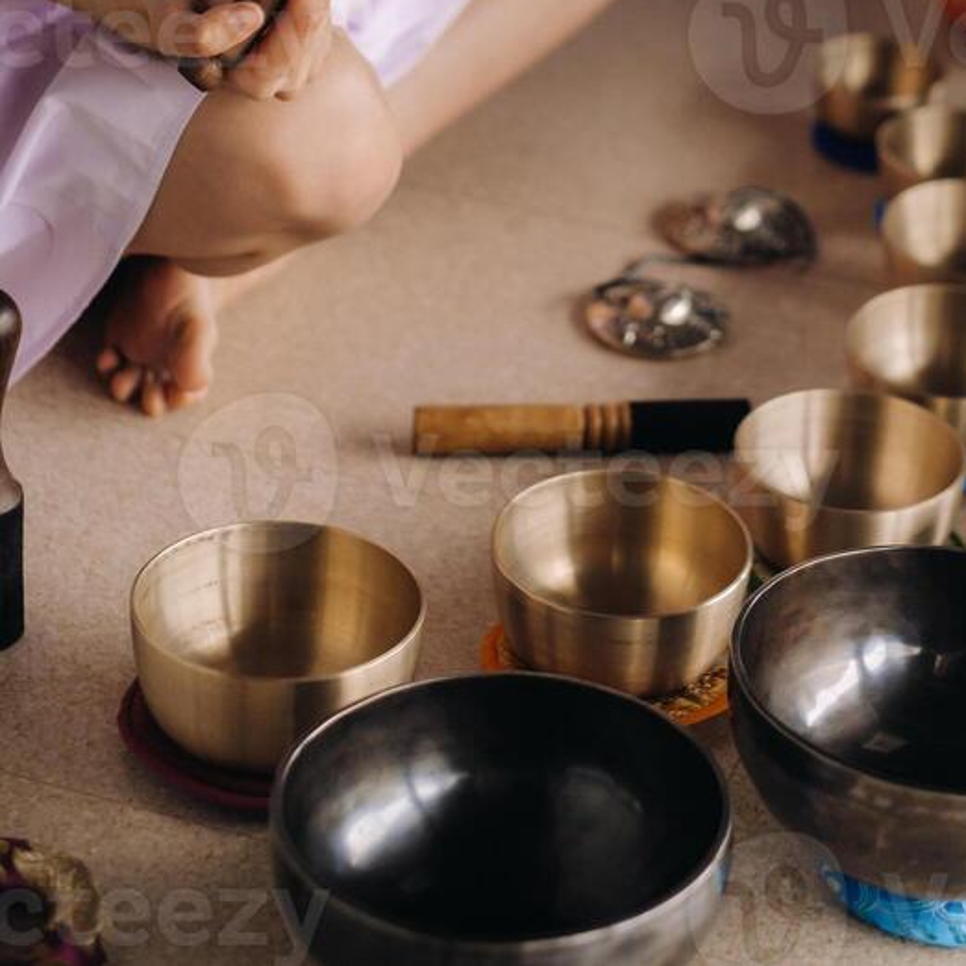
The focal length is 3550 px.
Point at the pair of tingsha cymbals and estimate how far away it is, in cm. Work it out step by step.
Position in the image: (705, 245)
Edges: (602, 343), (796, 200)
Size in the image = √((796 − 602)² + (343 − 200)²) = 241 px
Physical size ≈ 14.6 cm
Distance from the camera = focal length × physical size / size in the image = 3550 × 14.6 / 241 = 215.1 cm
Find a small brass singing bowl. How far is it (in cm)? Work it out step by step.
Position in the image: (267, 635)
Edges: (141, 672), (419, 591)
Size in the image = √((419 − 141)² + (672 − 591)²) = 290 px
Physical size ≈ 14.1 cm
Distance from the camera = focal length × physical size / size in the image = 3550 × 14.1 / 290 = 172.6 cm
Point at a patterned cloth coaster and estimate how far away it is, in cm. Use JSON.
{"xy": [946, 911], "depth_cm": 161.4}
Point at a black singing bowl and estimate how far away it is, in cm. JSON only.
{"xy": [946, 717], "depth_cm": 170.2}
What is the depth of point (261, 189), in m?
1.862
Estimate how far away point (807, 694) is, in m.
1.697
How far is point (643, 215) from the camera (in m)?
2.210
